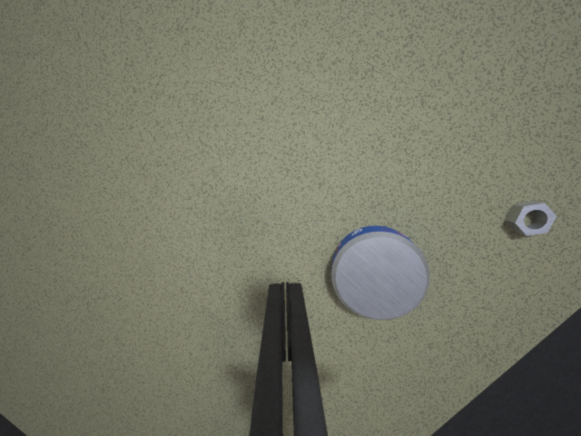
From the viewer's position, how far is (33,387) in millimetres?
395

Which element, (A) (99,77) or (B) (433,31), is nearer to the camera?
(B) (433,31)

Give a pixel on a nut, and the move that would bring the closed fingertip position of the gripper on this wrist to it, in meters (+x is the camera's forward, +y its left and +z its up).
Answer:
[539,220], offset (0.069, -0.218, 0.040)

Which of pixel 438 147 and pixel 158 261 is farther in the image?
pixel 158 261

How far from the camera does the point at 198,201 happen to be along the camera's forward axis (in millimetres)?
281

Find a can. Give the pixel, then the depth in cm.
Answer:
[379, 273], 21.9 cm

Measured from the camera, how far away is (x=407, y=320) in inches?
10.12

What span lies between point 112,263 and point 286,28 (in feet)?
1.117

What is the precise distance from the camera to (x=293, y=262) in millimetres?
271

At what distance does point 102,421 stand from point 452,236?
548 mm

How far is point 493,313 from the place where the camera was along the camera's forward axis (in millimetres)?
239

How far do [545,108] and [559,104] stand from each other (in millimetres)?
10

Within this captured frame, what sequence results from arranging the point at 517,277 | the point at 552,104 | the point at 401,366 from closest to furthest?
the point at 552,104 < the point at 517,277 < the point at 401,366

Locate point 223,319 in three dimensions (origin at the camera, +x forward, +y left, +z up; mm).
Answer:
(301, 81, -123)

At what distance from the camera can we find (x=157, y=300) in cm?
31.6

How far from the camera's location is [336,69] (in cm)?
22.9

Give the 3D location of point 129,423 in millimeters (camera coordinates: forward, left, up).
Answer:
(366, 239, -304)

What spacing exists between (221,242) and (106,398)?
31.9 cm

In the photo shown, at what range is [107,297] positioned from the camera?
13.06 inches
